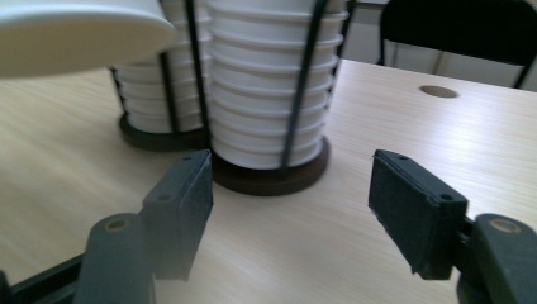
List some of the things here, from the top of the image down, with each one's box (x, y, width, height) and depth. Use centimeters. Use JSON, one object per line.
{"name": "stack of white bowls", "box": [206, 0, 142, 170], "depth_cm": 14.8}
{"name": "stack of white bowls", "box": [114, 0, 98, 133], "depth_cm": 21.2}
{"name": "black chair", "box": [377, 0, 160, 89], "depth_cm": 71.7}
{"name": "black bowl rack", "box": [110, 0, 246, 196], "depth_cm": 19.0}
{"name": "white bowl", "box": [208, 3, 140, 40], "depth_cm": 14.3}
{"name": "white bowl", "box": [209, 29, 134, 39], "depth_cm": 15.6}
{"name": "white bowl", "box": [132, 37, 80, 28], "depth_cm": 20.3}
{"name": "white bowl", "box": [210, 53, 127, 39], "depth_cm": 16.1}
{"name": "white bowl", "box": [115, 57, 95, 27], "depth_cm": 20.7}
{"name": "white bowl", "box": [119, 77, 89, 22], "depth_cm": 22.0}
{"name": "white bowl", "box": [210, 80, 119, 31], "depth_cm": 16.9}
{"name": "white bowl", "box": [209, 96, 116, 36], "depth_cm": 18.4}
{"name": "white bowl", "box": [124, 96, 76, 19], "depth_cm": 22.8}
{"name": "white bowl", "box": [127, 113, 76, 20], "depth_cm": 23.1}
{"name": "white bowl", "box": [210, 118, 114, 30], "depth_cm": 18.5}
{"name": "white bowl", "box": [212, 137, 111, 33], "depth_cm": 18.6}

